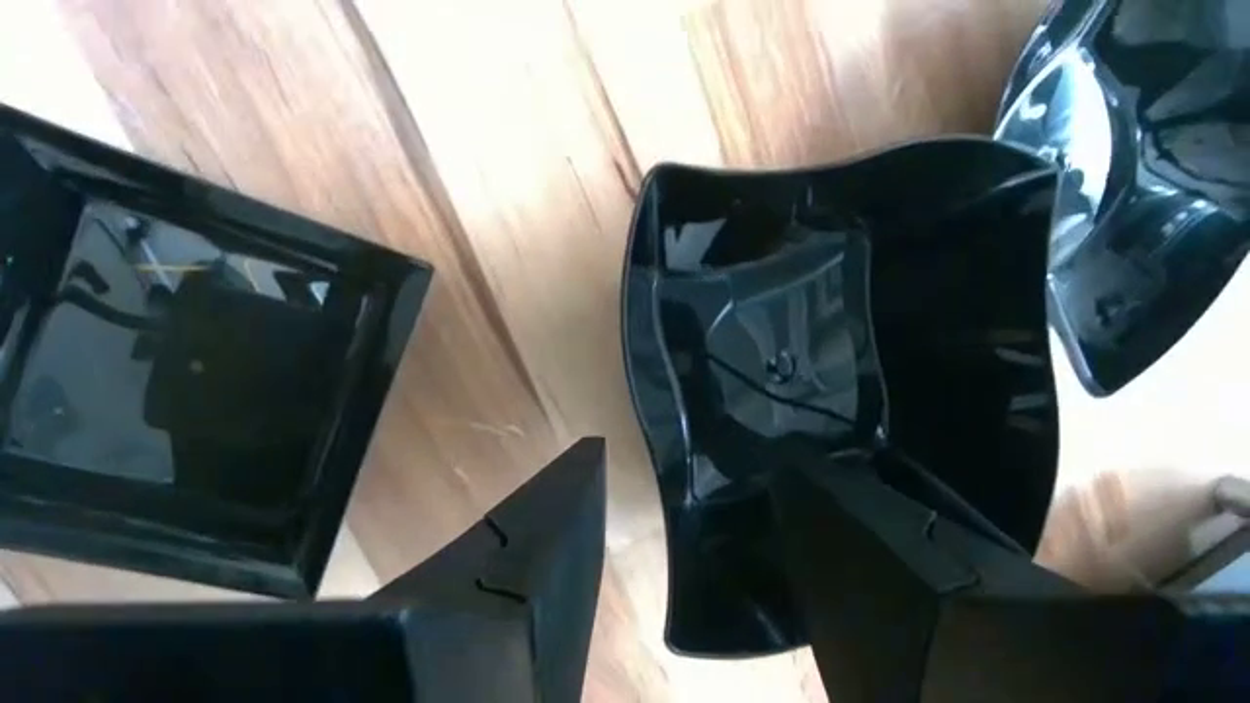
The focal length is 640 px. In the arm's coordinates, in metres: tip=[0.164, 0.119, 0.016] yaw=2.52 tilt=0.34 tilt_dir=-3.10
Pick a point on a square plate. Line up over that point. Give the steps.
Square plate: at (176, 409)
Spot straight below the gripper: (691, 453)
Gap right in the image ~ -0.084 m
Gap up in the image ~ 0.010 m
Image right, in the arm's axes = (cos(yaw), sin(yaw)) = (cos(2.52), sin(2.52)) = (-0.813, 0.582)
Image up, in the arm's axes = (-sin(yaw), cos(yaw)) = (-0.582, -0.813)
Move = gap right * image right + gap up * image up = -0.084 * (-0.813, 0.582) + 0.010 * (-0.582, -0.813) = (0.062, -0.057) m
Target = tip + move = (0.164, 0.119) + (0.062, -0.057) = (0.226, 0.062) m
Length of the move = sqrt(0.062**2 + (-0.057)**2) = 0.084 m
Lined up before the move (within 0.02 m)? 0.084 >= 0.02, so no
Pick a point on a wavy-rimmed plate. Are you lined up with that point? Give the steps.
Wavy-rimmed plate: at (860, 352)
Spot straight below the gripper: (691, 453)
Gap right in the image ~ 0.035 m
Gap up in the image ~ 0.016 m
Image right, in the arm's axes = (cos(yaw), sin(yaw)) = (cos(2.52), sin(2.52)) = (-0.813, 0.582)
Image up, in the arm's axes = (-sin(yaw), cos(yaw)) = (-0.582, -0.813)
Move = gap right * image right + gap up * image up = 0.035 * (-0.813, 0.582) + 0.016 * (-0.582, -0.813) = (-0.038, 0.007) m
Target = tip + move = (0.164, 0.119) + (-0.038, 0.007) = (0.126, 0.126) m
Length of the move = sqrt((-0.038)**2 + 0.007**2) = 0.039 m
Lined up (within 0.02 m)? 0.039 >= 0.02, so no
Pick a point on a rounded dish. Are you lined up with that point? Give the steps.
Rounded dish: at (1131, 215)
Spot straight below the gripper: (691, 453)
Gap right in the image ~ 0.107 m
Gap up in the image ~ 0.043 m
Image right, in the arm's axes = (cos(yaw), sin(yaw)) = (cos(2.52), sin(2.52)) = (-0.813, 0.582)
Image up, in the arm's axes = (-sin(yaw), cos(yaw)) = (-0.582, -0.813)
Move = gap right * image right + gap up * image up = 0.107 * (-0.813, 0.582) + 0.043 * (-0.582, -0.813) = (-0.112, 0.027) m
Target = tip + move = (0.164, 0.119) + (-0.112, 0.027) = (0.052, 0.146) m
Length of the move = sqrt((-0.112)**2 + 0.027**2) = 0.115 m
Lined up (within 0.02 m)? 0.115 >= 0.02, so no
